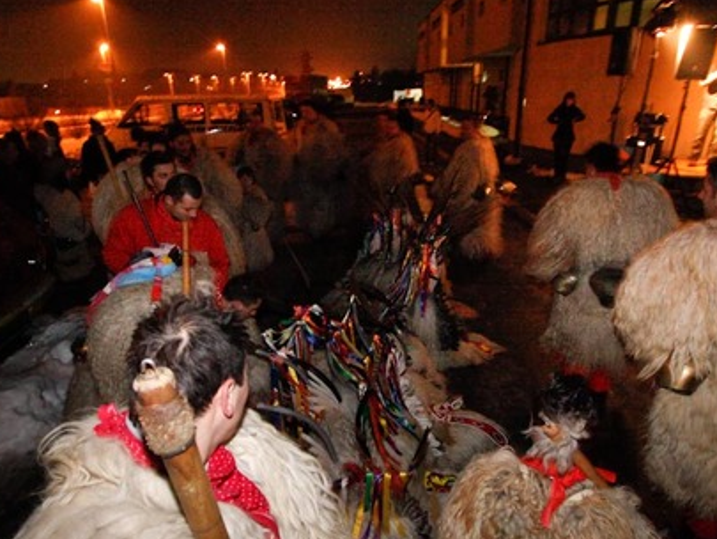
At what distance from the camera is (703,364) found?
249cm

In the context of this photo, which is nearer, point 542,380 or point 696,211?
point 542,380

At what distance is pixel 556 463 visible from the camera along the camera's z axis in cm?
173

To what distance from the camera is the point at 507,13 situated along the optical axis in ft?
81.8

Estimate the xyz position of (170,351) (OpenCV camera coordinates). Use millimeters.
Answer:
(-456, 202, 1200)

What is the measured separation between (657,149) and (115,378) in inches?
556

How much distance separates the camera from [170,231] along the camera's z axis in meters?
3.85

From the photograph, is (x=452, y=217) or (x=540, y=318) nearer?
(x=452, y=217)

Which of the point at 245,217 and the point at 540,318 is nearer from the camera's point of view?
the point at 540,318

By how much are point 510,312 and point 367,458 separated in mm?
4316

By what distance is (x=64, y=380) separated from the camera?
4271 millimetres

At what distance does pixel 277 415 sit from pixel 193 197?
1614mm

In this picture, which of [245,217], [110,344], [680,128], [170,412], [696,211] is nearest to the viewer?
[170,412]

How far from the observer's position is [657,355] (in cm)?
262

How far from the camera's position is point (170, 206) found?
10.7 feet

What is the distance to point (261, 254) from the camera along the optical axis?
748cm

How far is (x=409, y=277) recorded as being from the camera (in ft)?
13.2

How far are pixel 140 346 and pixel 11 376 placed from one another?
12.9ft

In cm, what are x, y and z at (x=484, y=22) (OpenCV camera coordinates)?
(786, -1526, 3162)

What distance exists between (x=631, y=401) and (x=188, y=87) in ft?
196

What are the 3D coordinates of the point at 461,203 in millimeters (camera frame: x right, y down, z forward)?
(1408, -892, 6768)

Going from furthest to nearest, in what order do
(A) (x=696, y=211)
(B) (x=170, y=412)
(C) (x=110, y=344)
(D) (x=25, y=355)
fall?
(A) (x=696, y=211)
(D) (x=25, y=355)
(C) (x=110, y=344)
(B) (x=170, y=412)

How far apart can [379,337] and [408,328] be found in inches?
44.6
